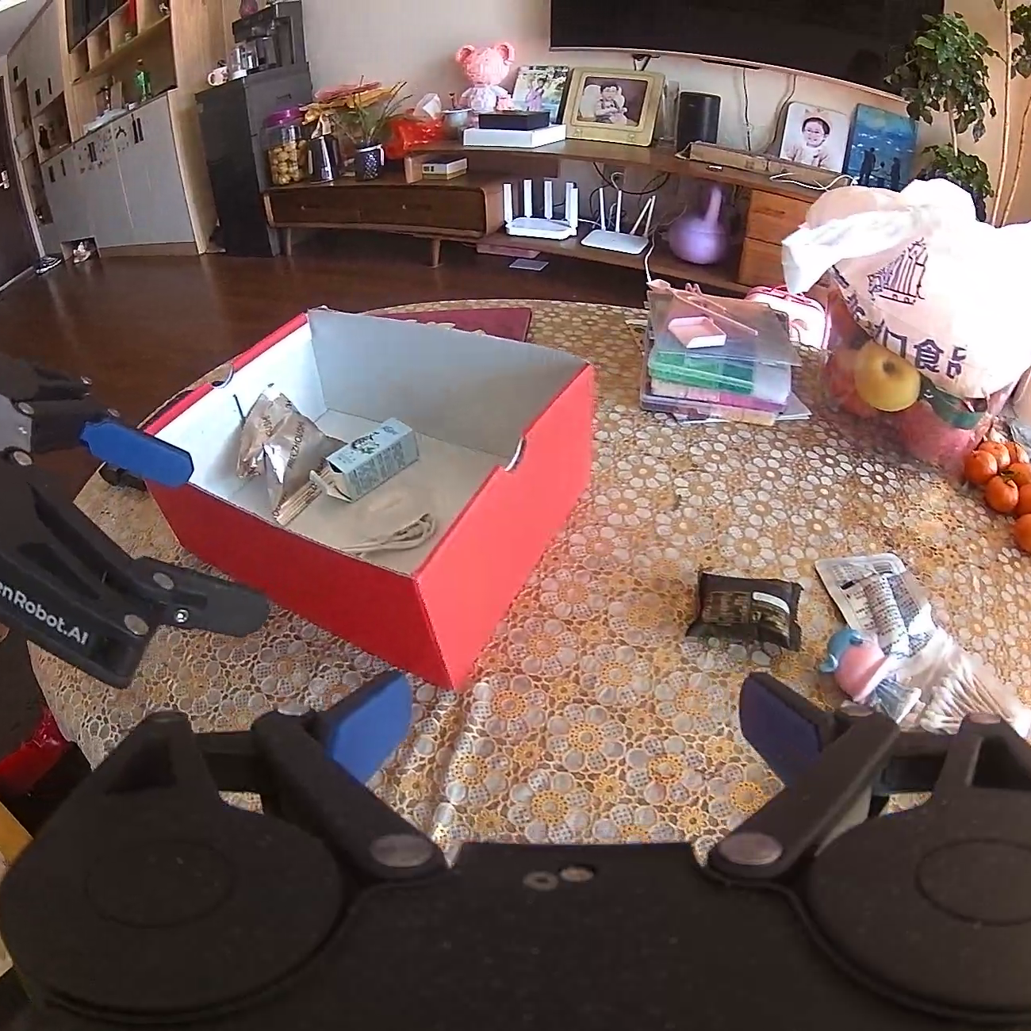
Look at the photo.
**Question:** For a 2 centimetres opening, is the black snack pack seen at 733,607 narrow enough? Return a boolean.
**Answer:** false

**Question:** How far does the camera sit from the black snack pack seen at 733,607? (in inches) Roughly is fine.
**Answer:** 14 inches

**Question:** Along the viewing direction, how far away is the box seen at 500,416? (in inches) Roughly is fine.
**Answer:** 18 inches

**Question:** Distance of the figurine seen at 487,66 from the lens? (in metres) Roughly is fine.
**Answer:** 1.55 metres

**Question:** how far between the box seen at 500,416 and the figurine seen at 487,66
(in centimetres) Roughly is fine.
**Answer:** 193 centimetres

